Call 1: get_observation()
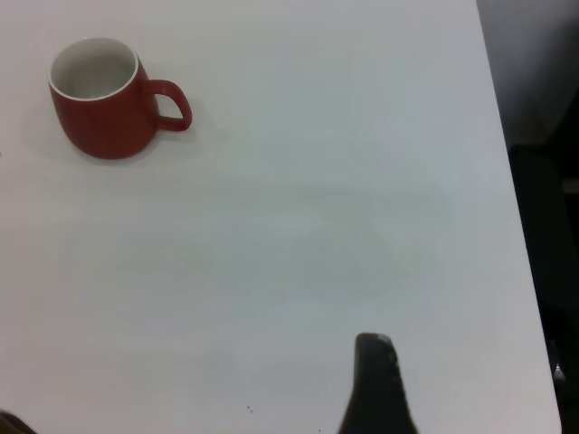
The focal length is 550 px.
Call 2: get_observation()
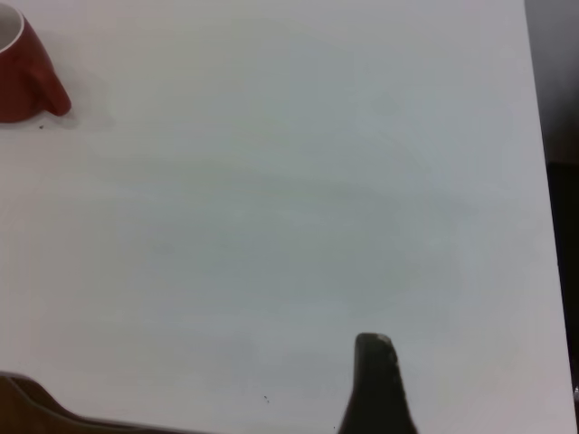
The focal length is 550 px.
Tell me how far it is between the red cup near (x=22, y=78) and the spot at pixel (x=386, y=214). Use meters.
0.363
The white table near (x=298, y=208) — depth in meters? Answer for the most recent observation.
0.531
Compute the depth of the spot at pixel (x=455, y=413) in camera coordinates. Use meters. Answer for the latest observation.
0.447
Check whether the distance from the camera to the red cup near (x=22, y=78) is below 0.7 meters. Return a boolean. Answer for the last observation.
true
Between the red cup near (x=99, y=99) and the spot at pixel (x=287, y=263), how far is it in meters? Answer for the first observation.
0.219
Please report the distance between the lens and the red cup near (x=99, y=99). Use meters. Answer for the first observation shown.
0.480
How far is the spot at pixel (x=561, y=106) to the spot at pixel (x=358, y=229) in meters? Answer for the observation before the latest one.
0.707
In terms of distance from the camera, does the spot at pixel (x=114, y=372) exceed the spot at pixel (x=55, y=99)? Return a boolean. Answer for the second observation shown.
false
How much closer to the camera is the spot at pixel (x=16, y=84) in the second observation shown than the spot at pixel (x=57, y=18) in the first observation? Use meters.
0.130
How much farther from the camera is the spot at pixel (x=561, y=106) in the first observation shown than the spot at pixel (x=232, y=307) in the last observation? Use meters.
0.548
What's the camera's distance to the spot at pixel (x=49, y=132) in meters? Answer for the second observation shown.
0.562
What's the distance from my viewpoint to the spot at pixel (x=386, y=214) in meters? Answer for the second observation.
0.532
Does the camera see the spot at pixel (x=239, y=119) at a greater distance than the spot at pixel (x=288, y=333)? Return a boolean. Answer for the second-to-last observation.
true
